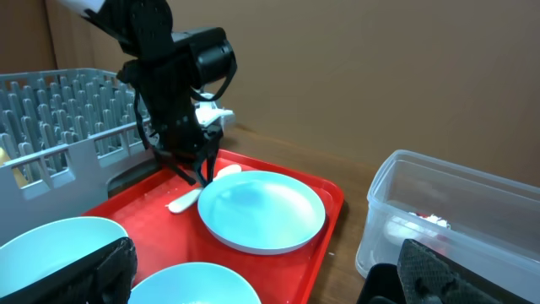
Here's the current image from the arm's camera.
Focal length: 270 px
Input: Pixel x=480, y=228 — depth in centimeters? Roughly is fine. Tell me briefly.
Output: Roughly 39 centimeters from the viewpoint.
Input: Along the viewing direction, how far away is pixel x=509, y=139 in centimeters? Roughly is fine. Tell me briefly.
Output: About 47 centimeters.
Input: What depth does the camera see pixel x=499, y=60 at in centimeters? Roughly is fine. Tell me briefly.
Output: 44 centimeters or so.
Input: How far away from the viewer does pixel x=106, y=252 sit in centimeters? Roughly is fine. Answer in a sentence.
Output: That's 8 centimeters.
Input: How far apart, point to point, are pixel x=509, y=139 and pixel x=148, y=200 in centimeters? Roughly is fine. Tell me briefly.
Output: Looks like 61 centimeters.
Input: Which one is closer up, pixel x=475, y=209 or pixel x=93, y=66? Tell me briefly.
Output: Looks like pixel x=475, y=209.
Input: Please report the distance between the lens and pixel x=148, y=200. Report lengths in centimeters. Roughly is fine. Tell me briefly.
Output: Depth: 41 centimeters.
